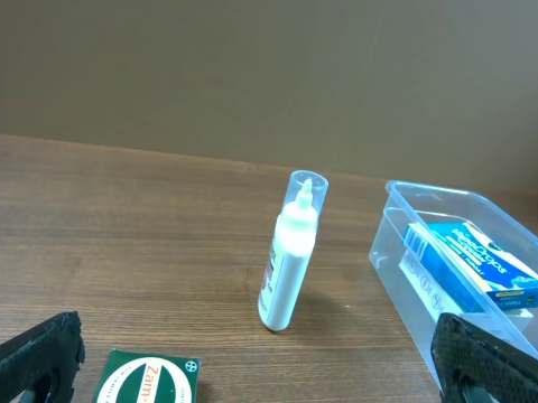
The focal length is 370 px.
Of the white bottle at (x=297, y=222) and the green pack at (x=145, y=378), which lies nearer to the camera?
Closer: the green pack
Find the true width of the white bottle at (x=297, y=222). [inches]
About 1.2 in, judging by the image.
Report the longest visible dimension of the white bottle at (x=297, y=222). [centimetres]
That's around 13.9 cm.
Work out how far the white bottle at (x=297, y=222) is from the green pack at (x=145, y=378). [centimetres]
About 14.7 cm.
